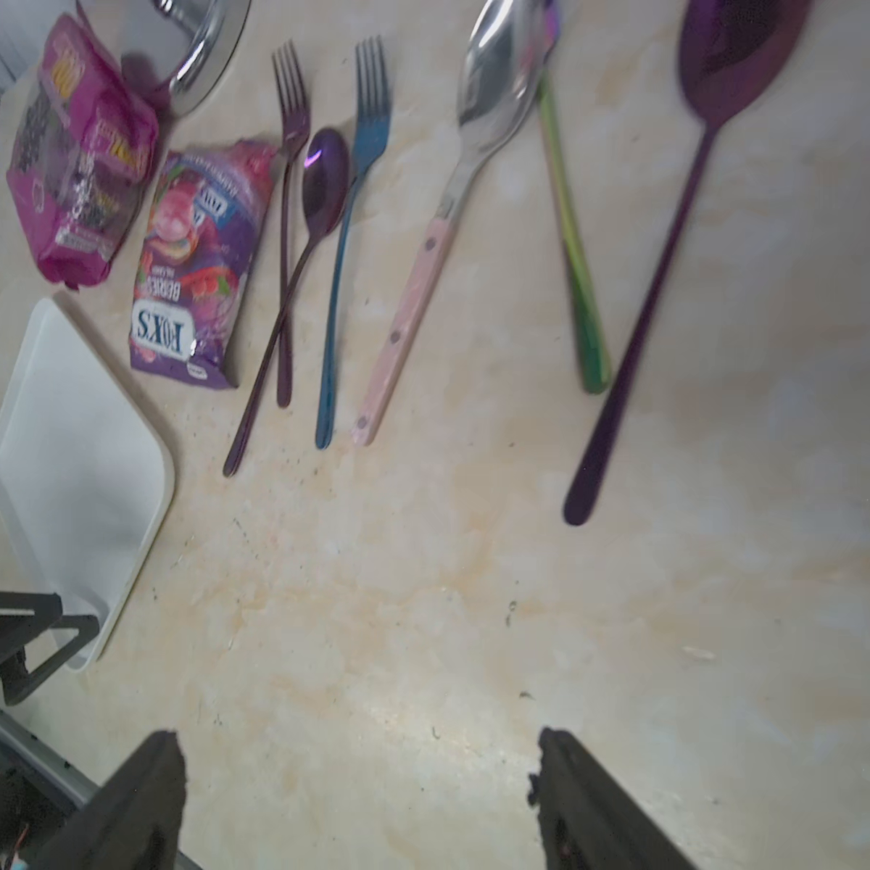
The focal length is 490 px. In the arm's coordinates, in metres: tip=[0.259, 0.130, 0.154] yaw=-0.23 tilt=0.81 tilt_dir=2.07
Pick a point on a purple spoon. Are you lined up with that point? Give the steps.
Purple spoon: pixel (654, 300)
Going straight down, the gripper lands at: (559, 606)
Gap right in the image ≈ 0.042 m
Gap up in the image ≈ 0.117 m
Image right, in the arm's axes = (cos(yaw), sin(yaw)) = (cos(-0.23), sin(-0.23)) = (0.974, -0.228)
Image up, in the arm's axes = (-sin(yaw), cos(yaw)) = (0.228, 0.974)
Move = gap right × image right + gap up × image up = 0.042 × (0.974, -0.228) + 0.117 × (0.228, 0.974) = (0.068, 0.104) m
Goal = tip + move = (0.259, 0.130) + (0.068, 0.104) = (0.327, 0.234) m
Distance to move = √(0.068² + 0.104²) = 0.124 m
Lined up (within 0.02 m)? 0.124 ≥ 0.02, so no
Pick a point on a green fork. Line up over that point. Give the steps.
Green fork: pixel (571, 242)
Going straight down, the gripper lands at: (559, 606)
Gap right in the image ≈ 0.013 m
Gap up in the image ≈ 0.148 m
Image right, in the arm's axes = (cos(yaw), sin(yaw)) = (cos(-0.23), sin(-0.23)) = (0.974, -0.228)
Image up, in the arm's axes = (-sin(yaw), cos(yaw)) = (0.228, 0.974)
Move = gap right × image right + gap up × image up = 0.013 × (0.974, -0.228) + 0.148 × (0.228, 0.974) = (0.046, 0.141) m
Goal = tip + move = (0.259, 0.130) + (0.046, 0.141) = (0.305, 0.271) m
Distance to move = √(0.046² + 0.141²) = 0.148 m
Already lined up (within 0.02 m)? 0.148 ≥ 0.02, so no
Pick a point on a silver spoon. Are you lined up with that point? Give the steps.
Silver spoon: pixel (431, 257)
Going straight down, the gripper lands at: (559, 606)
Gap right in the image ≈ -0.055 m
Gap up in the image ≈ 0.159 m
Image right, in the arm's axes = (cos(yaw), sin(yaw)) = (cos(-0.23), sin(-0.23)) = (0.974, -0.228)
Image up, in the arm's axes = (-sin(yaw), cos(yaw)) = (0.228, 0.974)
Move = gap right × image right + gap up × image up = -0.055 × (0.974, -0.228) + 0.159 × (0.228, 0.974) = (-0.017, 0.167) m
Goal = tip + move = (0.259, 0.130) + (-0.017, 0.167) = (0.242, 0.297) m
Distance to move = √((-0.017)² + 0.167²) = 0.168 m
Lined up (within 0.02 m)? 0.168 ≥ 0.02, so no
